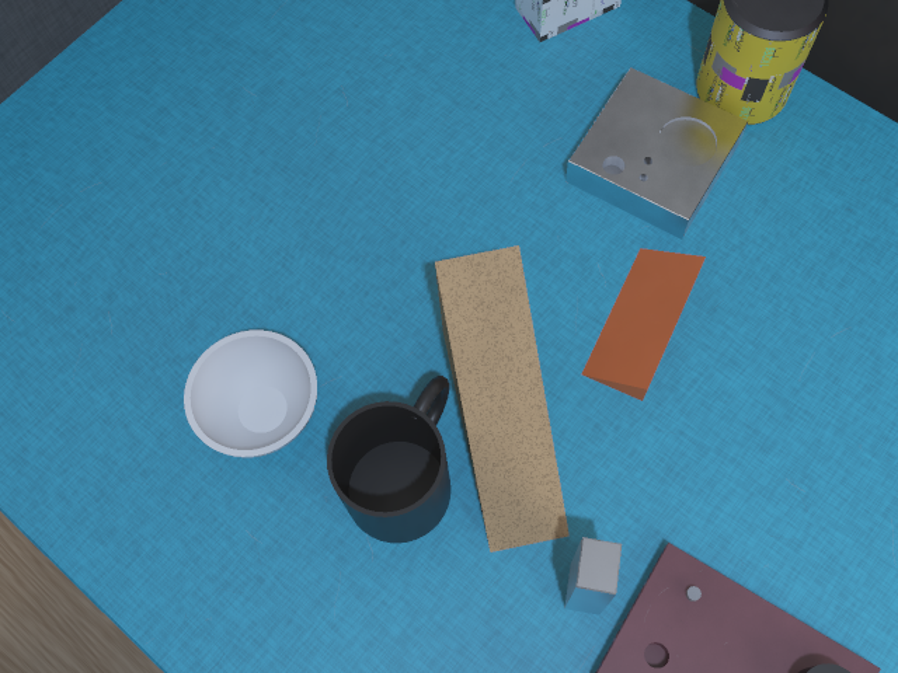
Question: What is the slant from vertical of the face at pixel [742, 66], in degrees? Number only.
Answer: 0

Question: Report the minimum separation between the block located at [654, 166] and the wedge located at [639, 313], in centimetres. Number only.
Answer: 2.0

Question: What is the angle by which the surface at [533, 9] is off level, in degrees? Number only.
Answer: 90

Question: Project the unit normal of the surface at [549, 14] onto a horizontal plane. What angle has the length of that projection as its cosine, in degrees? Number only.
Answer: 0

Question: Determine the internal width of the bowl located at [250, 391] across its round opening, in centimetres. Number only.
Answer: 8.3

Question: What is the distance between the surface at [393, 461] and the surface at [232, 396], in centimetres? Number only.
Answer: 12.7

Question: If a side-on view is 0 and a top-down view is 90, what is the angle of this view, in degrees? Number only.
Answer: 67

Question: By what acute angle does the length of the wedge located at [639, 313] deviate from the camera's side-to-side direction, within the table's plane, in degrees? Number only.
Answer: 64

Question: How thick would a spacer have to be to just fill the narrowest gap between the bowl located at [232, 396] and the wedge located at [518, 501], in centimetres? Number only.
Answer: 9.3

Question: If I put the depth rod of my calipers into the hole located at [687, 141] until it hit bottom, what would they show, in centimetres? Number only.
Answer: 0.3

